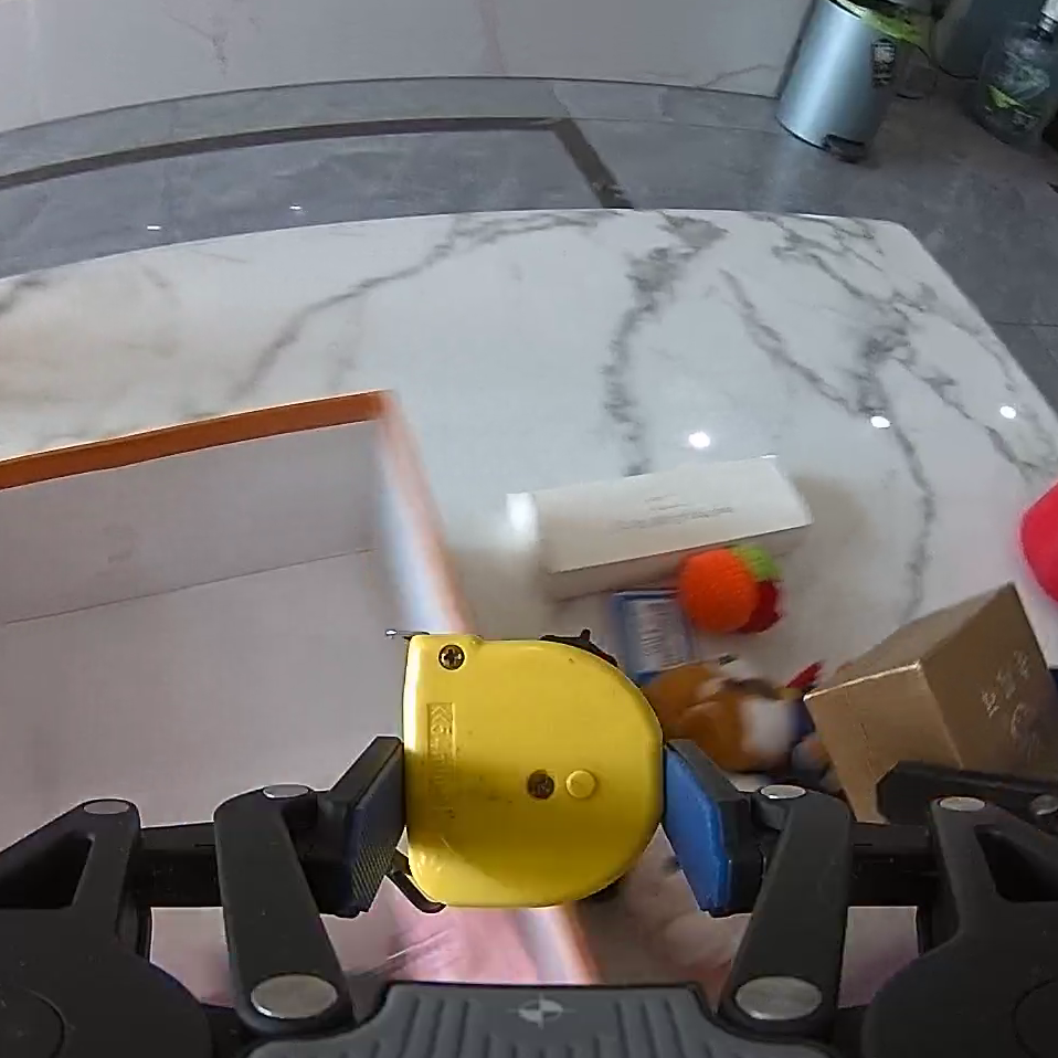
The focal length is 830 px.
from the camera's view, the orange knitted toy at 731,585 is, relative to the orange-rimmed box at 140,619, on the right.
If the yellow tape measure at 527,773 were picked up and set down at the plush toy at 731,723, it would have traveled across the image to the right.
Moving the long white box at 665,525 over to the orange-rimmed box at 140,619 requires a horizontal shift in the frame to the left.
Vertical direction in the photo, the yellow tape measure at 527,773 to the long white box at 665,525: up.
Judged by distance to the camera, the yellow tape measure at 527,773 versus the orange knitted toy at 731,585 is closer.
